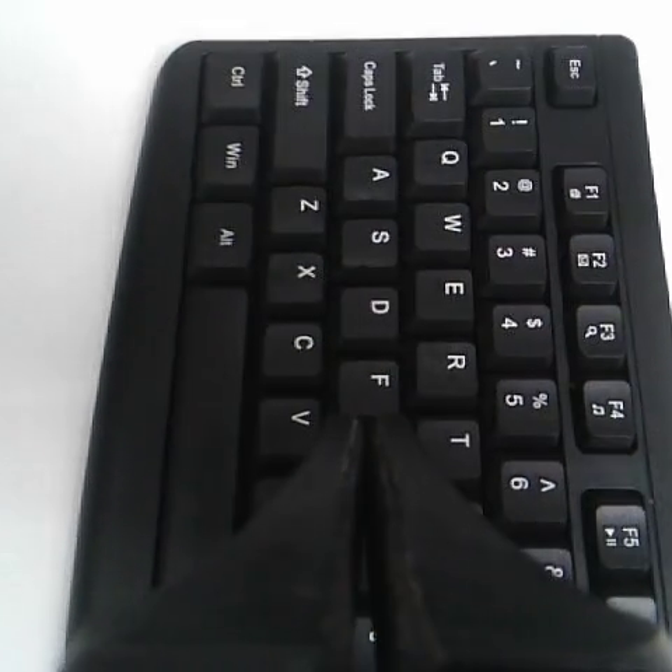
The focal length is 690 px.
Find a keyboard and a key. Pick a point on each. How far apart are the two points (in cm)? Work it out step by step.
Keyboard: pixel (378, 227), depth ≈ 17.9 cm
Key: pixel (304, 87), depth ≈ 19.3 cm
Gap in the image plane ≈ 4.5 cm
Depth gap = 19.3 - 17.9 = 1.4 cm
Straight-line distance = √(gap in the image plane² + depth gap²) = √(4.5² + 1.4²) = 4.7 cm
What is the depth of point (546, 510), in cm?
15.6
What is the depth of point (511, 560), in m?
0.072
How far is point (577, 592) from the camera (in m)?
0.065
